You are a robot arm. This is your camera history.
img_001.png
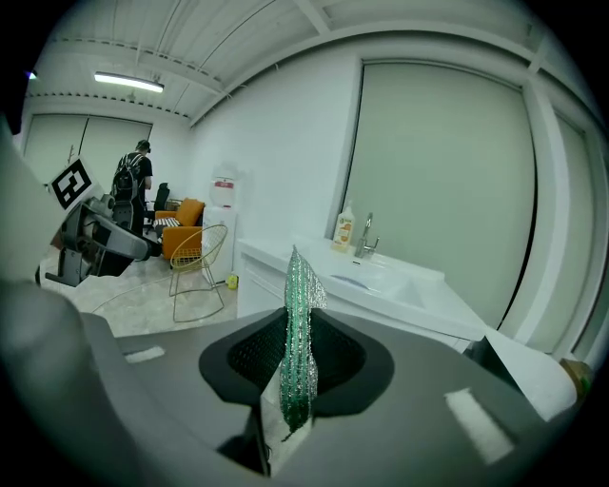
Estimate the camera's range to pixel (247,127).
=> 52.0 inches
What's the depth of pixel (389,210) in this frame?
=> 32.4 inches
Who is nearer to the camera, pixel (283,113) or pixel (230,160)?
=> pixel (283,113)
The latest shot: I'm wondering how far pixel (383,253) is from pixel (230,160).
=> 74.1 inches
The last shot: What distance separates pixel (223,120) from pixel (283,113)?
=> 55.4 inches
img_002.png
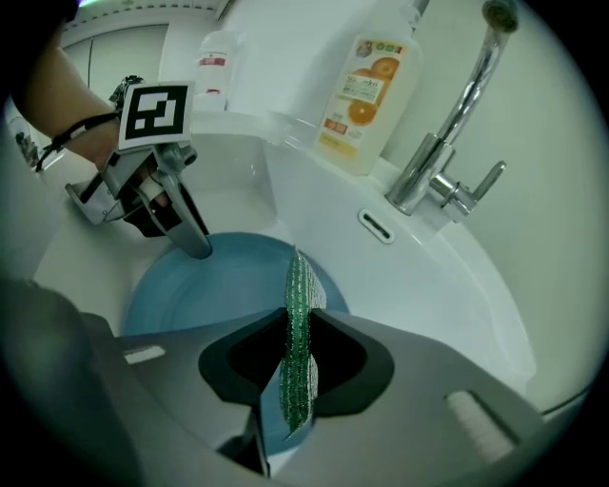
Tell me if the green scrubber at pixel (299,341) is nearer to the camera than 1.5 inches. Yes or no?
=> no
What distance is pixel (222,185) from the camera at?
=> 10.1 inches
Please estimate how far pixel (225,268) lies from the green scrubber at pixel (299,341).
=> 5.4 inches
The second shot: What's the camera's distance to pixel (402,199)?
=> 6.7 inches
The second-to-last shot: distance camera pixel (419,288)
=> 20.3 inches
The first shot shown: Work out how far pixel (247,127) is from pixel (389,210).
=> 66.5 inches
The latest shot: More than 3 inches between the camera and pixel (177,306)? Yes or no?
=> yes
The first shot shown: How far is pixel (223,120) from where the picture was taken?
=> 65.1 inches
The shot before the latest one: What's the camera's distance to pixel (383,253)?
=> 33.6 inches
